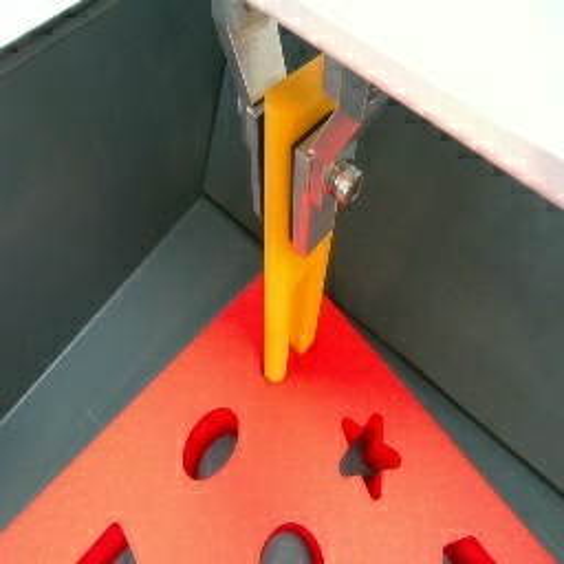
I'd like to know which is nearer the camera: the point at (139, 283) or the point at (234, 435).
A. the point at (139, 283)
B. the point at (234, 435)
B. the point at (234, 435)
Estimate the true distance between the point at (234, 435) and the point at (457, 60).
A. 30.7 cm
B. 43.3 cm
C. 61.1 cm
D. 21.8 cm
D. 21.8 cm
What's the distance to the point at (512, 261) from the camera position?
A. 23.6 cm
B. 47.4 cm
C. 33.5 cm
A. 23.6 cm
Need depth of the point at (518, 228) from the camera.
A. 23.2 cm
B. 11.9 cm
A. 23.2 cm
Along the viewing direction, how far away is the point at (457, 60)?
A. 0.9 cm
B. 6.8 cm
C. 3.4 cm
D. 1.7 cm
B. 6.8 cm
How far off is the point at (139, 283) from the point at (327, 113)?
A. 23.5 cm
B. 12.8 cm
A. 23.5 cm
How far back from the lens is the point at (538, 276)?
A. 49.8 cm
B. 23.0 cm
B. 23.0 cm
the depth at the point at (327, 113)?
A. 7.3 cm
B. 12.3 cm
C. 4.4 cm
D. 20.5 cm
B. 12.3 cm
